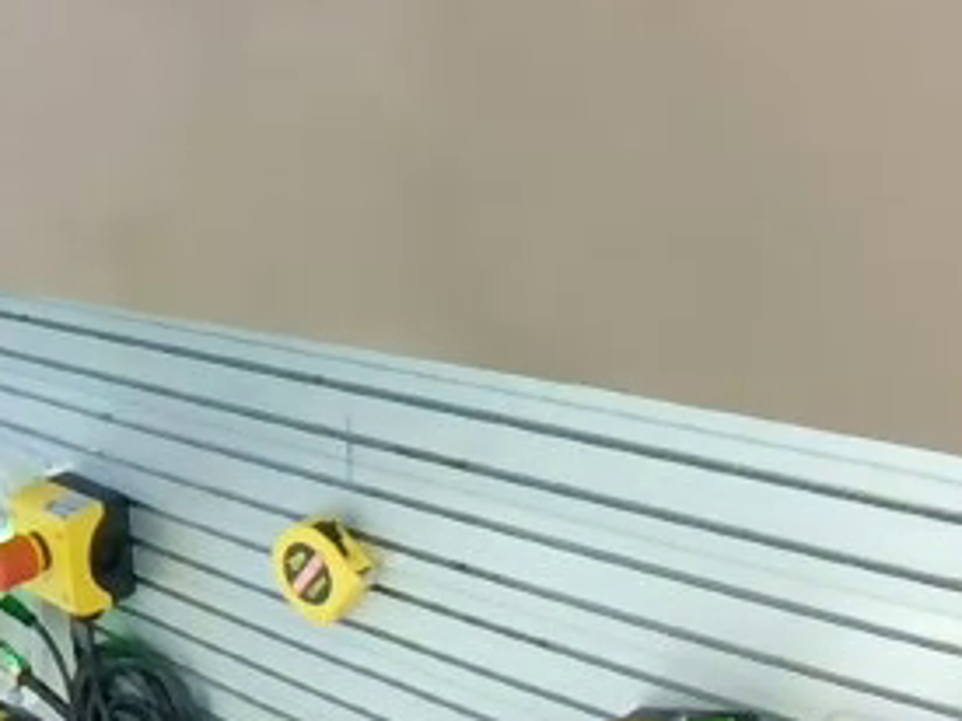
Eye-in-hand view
If air were blown at the yellow tape measure from the photo's middle outward, which way would the yellow tape measure be pushed, left or right?
Answer:
Left
Would you need to subtract from the yellow tape measure's x-coordinate to reach the centre's x?
Answer:
No
